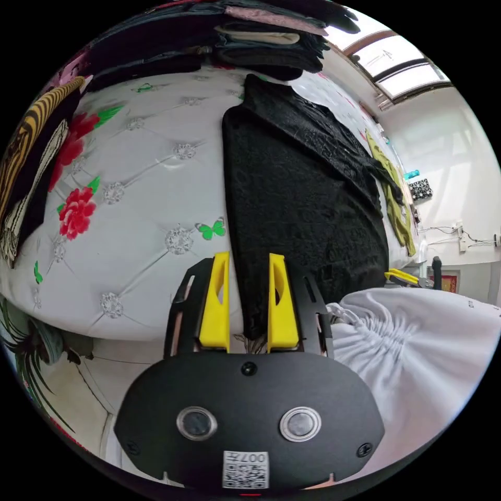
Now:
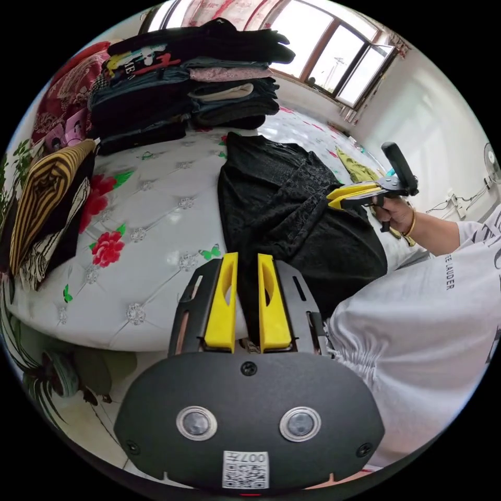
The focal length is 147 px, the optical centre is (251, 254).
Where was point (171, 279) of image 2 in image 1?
[156, 263]
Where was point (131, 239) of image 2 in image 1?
[104, 199]
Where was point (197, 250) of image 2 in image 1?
[193, 223]
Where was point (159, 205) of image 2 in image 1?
[148, 151]
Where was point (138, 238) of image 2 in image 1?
[114, 198]
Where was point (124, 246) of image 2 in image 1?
[95, 209]
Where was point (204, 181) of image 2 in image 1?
[214, 125]
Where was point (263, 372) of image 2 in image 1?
on the gripper
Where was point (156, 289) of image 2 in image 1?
[135, 276]
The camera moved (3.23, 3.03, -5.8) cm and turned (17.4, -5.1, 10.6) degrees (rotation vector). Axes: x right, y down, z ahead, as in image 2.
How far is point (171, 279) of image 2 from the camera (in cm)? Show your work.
Same point in image 1: (156, 263)
Lens distortion: too large to triangulate
Depth ≈ 18.6 cm
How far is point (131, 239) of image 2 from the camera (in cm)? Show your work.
Same point in image 1: (104, 199)
Lens distortion: too large to triangulate
Depth ≈ 19.4 cm
